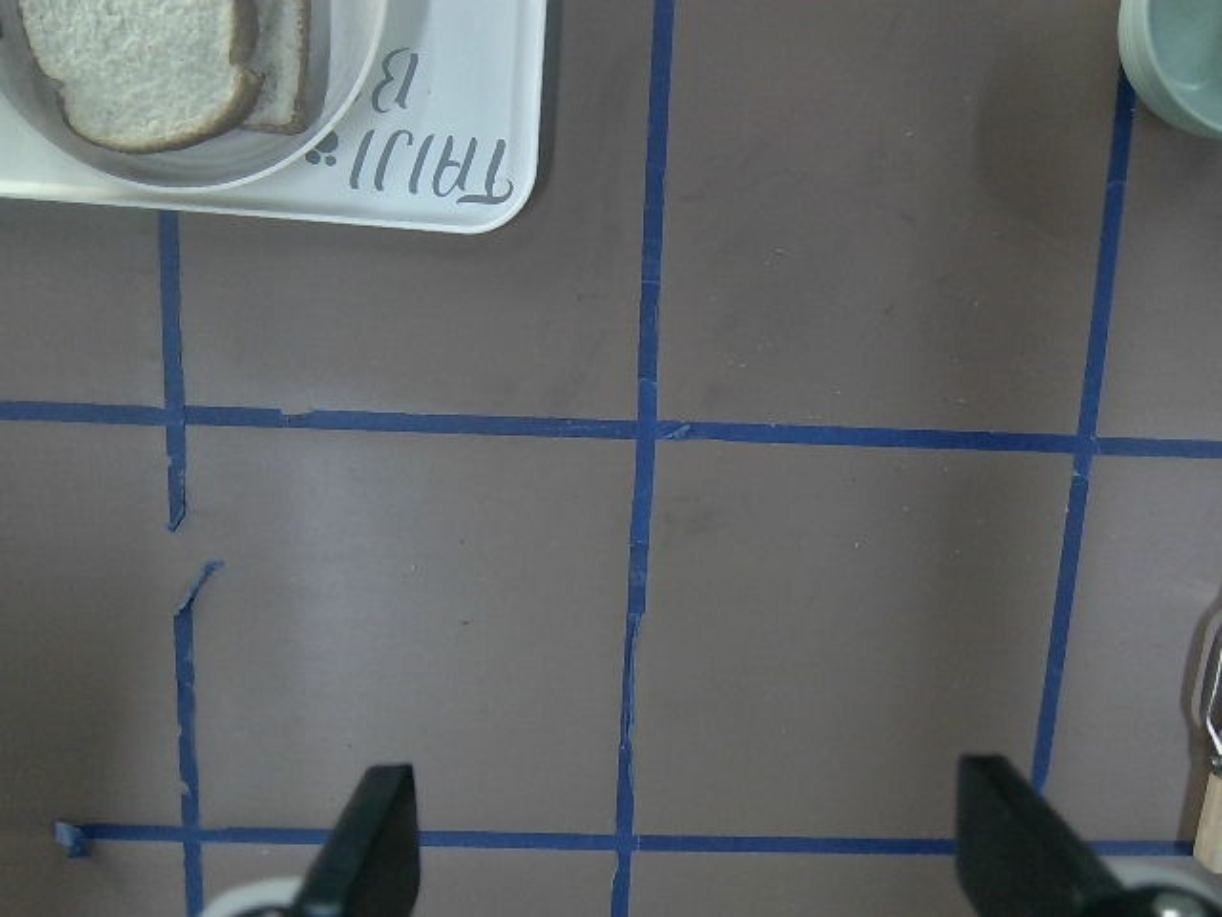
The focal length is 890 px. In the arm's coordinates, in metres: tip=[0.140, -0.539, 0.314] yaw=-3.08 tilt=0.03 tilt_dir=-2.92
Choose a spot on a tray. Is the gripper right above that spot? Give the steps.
Tray: at (434, 151)
Spot straight below the gripper: (620, 504)
Offset right in the image ≈ -0.089 m
Offset up in the image ≈ 0.181 m
Image right, in the arm's axes = (cos(yaw), sin(yaw)) = (cos(-3.08), sin(-3.08)) = (-0.998, -0.062)
Image up, in the arm's axes = (-sin(yaw), cos(yaw)) = (0.062, -0.998)
Move = offset right * image right + offset up * image up = -0.089 * (-0.998, -0.062) + 0.181 * (0.062, -0.998) = (0.100, -0.175) m
Target = tip + move = (0.140, -0.539) + (0.100, -0.175) = (0.240, -0.714) m
Length of the move = sqrt(0.100^2 + (-0.175)^2) = 0.202 m
Lined up (within 0.02 m)? 0.202 >= 0.02, so no
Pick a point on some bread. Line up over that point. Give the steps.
Bread: at (155, 75)
Spot straight below the gripper: (620, 504)
Offset right in the image ≈ -0.207 m
Offset up in the image ≈ 0.209 m
Image right, in the arm's axes = (cos(yaw), sin(yaw)) = (cos(-3.08), sin(-3.08)) = (-0.998, -0.062)
Image up, in the arm's axes = (-sin(yaw), cos(yaw)) = (0.062, -0.998)
Move = offset right * image right + offset up * image up = -0.207 * (-0.998, -0.062) + 0.209 * (0.062, -0.998) = (0.220, -0.196) m
Target = tip + move = (0.140, -0.539) + (0.220, -0.196) = (0.360, -0.735) m
Length of the move = sqrt(0.220^2 + (-0.196)^2) = 0.295 m
Lined up before moving (within 0.02 m)? 0.295 >= 0.02, so no
